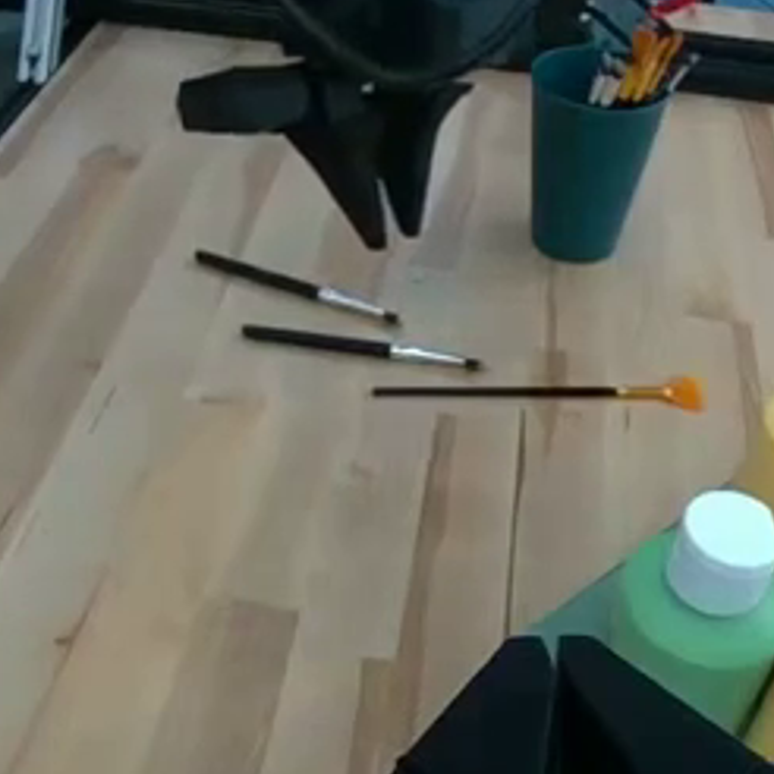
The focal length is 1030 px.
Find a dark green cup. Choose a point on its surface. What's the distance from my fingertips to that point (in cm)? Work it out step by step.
Where the fingertips would meet: pixel (577, 686), depth ≈ 10.9 cm
Dark green cup: pixel (589, 143), depth ≈ 56.2 cm
Forward = object depth - fingertip depth = 56.2 - 10.9 = 45.3 cm
Right of the fingertips ≈ 5.1 cm
Down from the fingertips ≈ -22.2 cm
Total distance = √(forward² + right² + down²) = √(45.3² + 5.1² + (-22.2)²) = 50.7 cm
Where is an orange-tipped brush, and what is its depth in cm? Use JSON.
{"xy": [681, 391], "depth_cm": 55.8}
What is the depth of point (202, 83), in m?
0.425
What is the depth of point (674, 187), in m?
0.705
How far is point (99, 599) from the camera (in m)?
0.432
